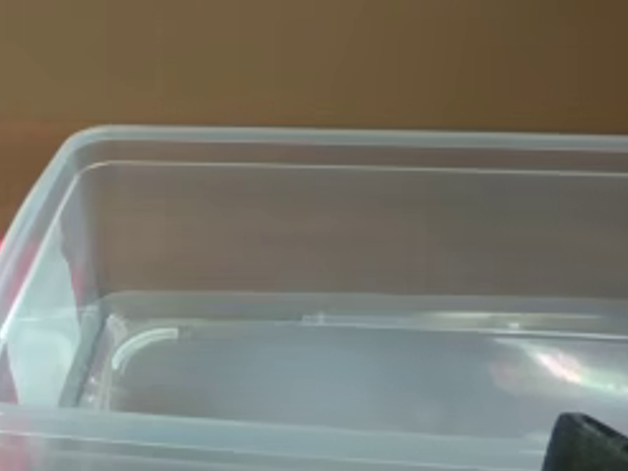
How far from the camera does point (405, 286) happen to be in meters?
0.422

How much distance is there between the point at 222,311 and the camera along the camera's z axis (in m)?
0.415

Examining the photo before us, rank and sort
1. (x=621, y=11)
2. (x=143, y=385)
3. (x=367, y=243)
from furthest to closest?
(x=621, y=11), (x=367, y=243), (x=143, y=385)

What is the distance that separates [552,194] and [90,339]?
0.217 m

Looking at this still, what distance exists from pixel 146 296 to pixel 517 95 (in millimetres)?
330

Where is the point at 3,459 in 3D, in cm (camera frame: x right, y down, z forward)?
(-8.5, 6.2, 22.1)

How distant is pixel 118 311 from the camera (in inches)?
15.89

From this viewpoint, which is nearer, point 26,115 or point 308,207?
point 308,207

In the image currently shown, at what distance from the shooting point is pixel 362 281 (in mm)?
419

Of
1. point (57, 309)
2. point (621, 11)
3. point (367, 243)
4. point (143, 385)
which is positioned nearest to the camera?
point (57, 309)

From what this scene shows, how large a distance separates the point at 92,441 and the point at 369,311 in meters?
0.224

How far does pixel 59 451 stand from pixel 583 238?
27.4 cm

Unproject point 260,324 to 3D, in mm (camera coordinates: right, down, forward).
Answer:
(-28, 43, 415)

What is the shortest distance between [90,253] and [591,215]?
225 millimetres

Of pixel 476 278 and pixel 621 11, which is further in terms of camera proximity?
pixel 621 11

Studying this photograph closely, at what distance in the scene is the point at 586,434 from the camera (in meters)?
0.097

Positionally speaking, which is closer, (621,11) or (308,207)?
(308,207)

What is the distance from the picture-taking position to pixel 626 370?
0.408 m

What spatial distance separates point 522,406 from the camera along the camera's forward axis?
0.383m

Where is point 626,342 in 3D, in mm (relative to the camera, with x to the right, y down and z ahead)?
(140, 48, 424)

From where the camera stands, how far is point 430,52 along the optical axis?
594 mm

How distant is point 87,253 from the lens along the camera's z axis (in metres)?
0.365

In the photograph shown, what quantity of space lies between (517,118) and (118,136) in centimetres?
35.6
